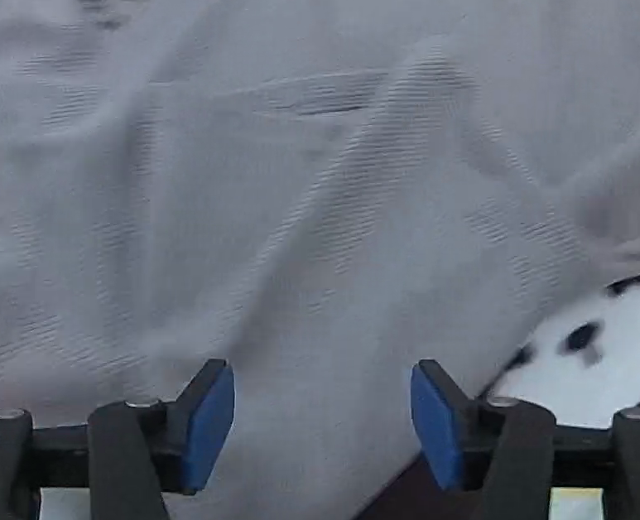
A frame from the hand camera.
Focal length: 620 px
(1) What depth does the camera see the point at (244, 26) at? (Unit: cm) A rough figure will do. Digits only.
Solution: 30
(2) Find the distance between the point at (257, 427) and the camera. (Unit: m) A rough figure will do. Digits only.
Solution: 0.22
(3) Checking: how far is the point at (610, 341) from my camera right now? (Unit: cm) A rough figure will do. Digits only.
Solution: 25
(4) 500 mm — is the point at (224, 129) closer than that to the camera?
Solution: Yes.
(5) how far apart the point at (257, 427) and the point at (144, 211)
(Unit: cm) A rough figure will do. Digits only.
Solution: 10
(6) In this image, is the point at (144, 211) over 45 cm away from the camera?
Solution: No.
